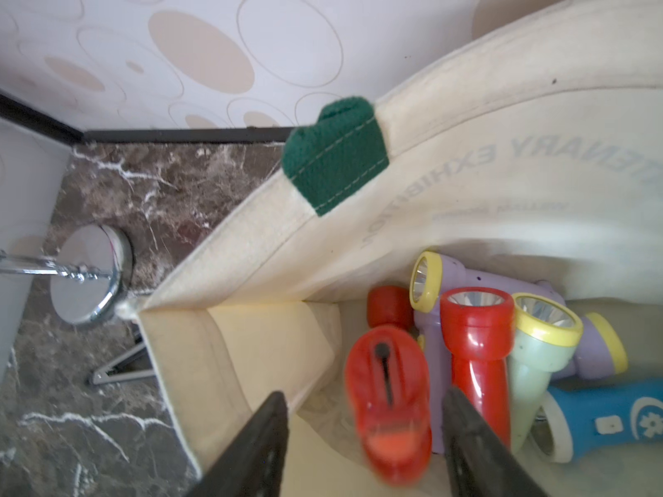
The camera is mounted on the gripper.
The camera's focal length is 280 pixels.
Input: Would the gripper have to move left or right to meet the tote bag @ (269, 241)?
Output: Left
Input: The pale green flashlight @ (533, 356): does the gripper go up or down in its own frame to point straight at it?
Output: Down
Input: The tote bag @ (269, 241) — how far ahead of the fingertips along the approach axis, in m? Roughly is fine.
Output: About 0.04 meters
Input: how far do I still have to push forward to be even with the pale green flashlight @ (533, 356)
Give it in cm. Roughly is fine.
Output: About 7 centimeters
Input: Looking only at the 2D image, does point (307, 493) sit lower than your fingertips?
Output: Yes
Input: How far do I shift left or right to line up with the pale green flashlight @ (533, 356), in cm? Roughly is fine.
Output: Right by 11 centimeters
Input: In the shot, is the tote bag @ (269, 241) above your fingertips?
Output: Yes
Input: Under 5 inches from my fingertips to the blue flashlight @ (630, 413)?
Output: No
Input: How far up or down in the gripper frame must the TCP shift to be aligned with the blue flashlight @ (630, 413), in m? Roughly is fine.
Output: Down by 0.10 meters
